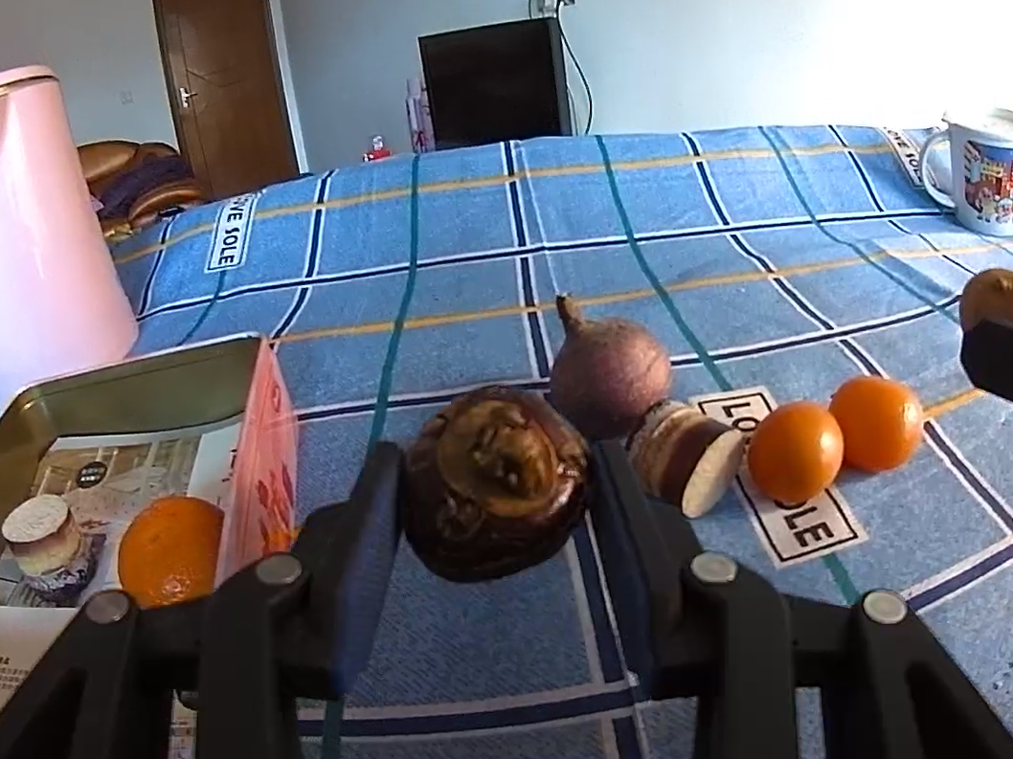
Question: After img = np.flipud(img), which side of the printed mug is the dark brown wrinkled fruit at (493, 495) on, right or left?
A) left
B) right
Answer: A)

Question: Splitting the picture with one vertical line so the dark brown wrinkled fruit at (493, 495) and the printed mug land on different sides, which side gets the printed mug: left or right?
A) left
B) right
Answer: B)

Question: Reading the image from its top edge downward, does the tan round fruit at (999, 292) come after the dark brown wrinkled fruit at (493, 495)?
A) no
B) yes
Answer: A)

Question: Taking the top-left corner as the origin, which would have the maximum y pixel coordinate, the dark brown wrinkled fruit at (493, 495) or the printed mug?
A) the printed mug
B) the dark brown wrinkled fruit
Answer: B)

